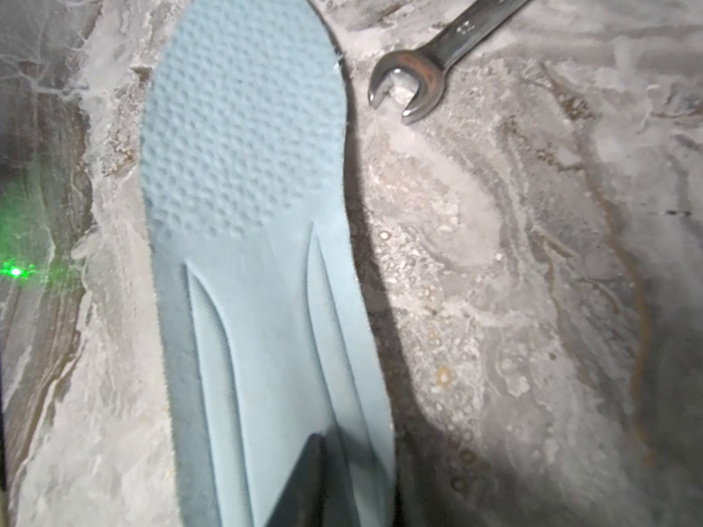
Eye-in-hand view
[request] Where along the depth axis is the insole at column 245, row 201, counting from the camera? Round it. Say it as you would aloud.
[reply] eleven centimetres
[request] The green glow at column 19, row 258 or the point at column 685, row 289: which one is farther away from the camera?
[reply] the green glow at column 19, row 258
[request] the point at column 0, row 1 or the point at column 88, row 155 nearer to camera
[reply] the point at column 88, row 155
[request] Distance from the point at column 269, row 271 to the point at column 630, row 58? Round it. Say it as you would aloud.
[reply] fourteen centimetres
